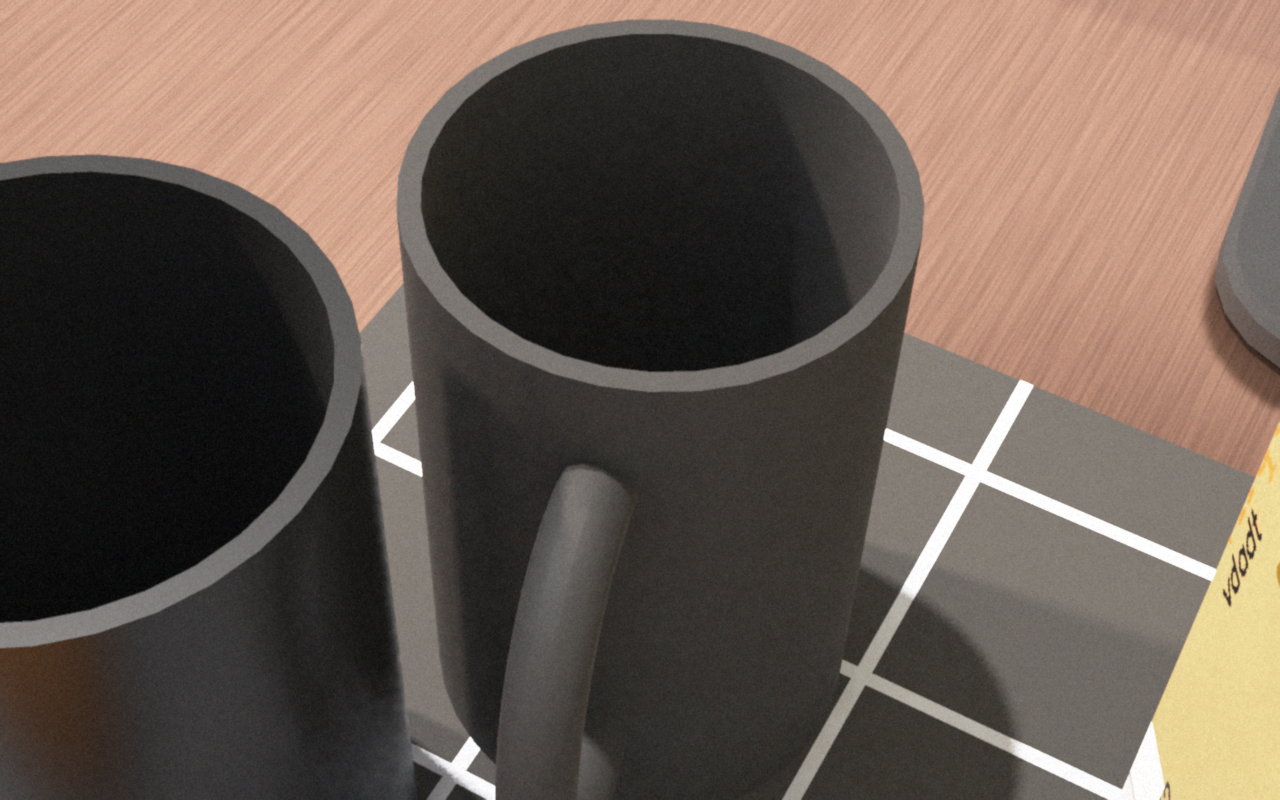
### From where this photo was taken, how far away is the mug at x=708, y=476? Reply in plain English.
The camera's distance to the mug at x=708, y=476 comes out to 0.245 meters.

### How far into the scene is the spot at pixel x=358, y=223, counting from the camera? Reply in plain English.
The depth of the spot at pixel x=358, y=223 is 0.391 meters.

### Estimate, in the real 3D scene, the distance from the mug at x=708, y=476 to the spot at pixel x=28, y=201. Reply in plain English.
The 3D distance between the mug at x=708, y=476 and the spot at pixel x=28, y=201 comes to 0.089 meters.

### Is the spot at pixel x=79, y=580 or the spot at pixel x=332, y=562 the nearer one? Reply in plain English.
Of the spot at pixel x=79, y=580 and the spot at pixel x=332, y=562, the shallower in depth is the spot at pixel x=332, y=562.

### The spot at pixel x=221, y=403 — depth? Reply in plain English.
Along the camera's viewing axis, the spot at pixel x=221, y=403 is 0.274 meters out.

